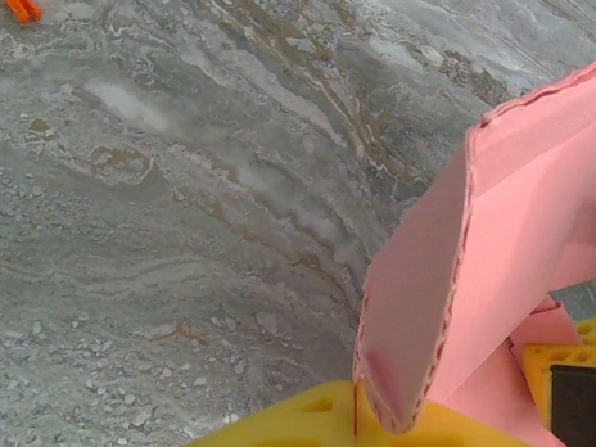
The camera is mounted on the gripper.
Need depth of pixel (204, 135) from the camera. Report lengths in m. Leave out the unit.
0.220
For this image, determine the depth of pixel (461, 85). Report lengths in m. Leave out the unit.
0.311
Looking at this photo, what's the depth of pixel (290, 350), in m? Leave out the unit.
0.208
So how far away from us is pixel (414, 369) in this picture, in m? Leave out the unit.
0.064
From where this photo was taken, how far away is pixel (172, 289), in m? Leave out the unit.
0.195
